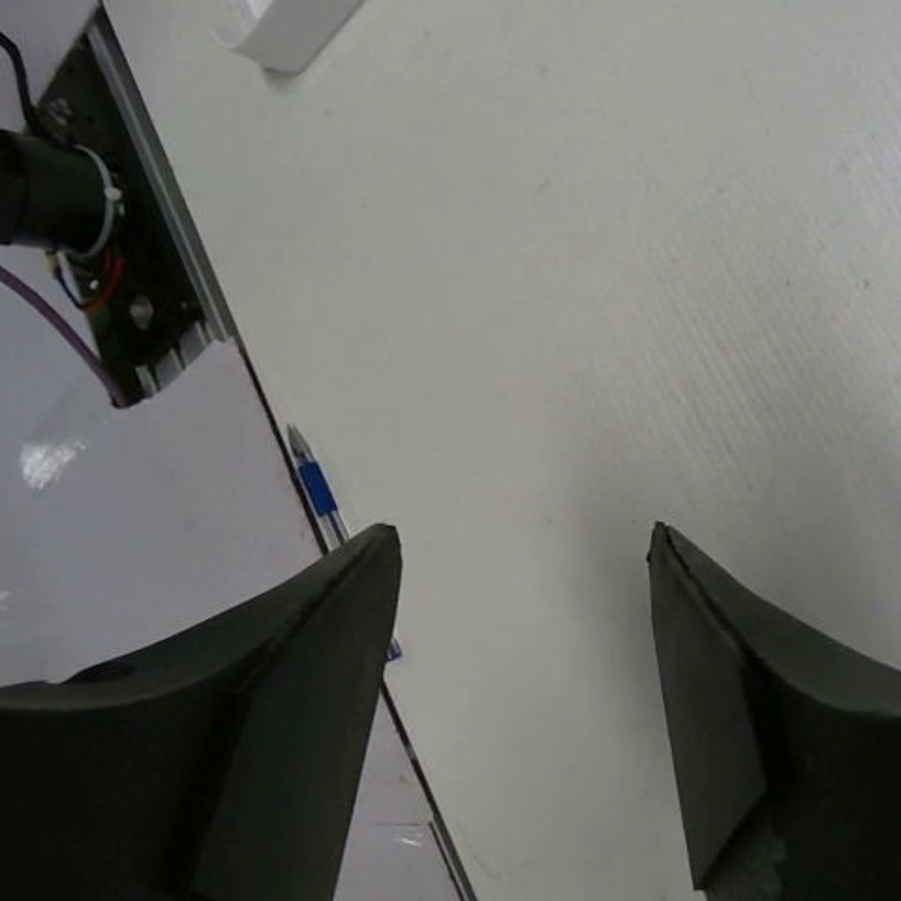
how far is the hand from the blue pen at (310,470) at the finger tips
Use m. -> Approximately 0.274 metres
